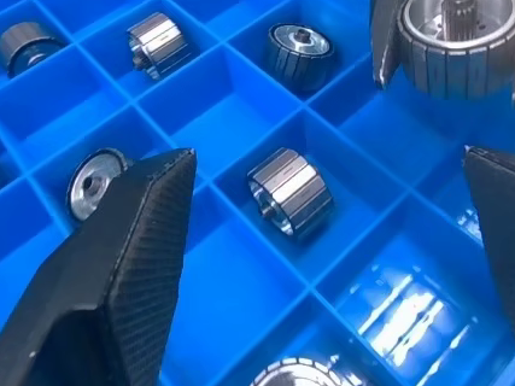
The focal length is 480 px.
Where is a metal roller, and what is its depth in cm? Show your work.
Pixel: (290, 191)
Edge pixels: (265, 160), (315, 226)
Span in pixels = sqrt((315 - 265)^2 + (226 - 160)^2) = 83 px
Actual span ≈ 3.2 cm
Depth = focal length * actual span / span in pixels = 480 * 3.2 / 83 = 18.5 cm
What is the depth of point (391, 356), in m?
0.169
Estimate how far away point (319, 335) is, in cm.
16.6
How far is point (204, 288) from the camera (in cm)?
18.5
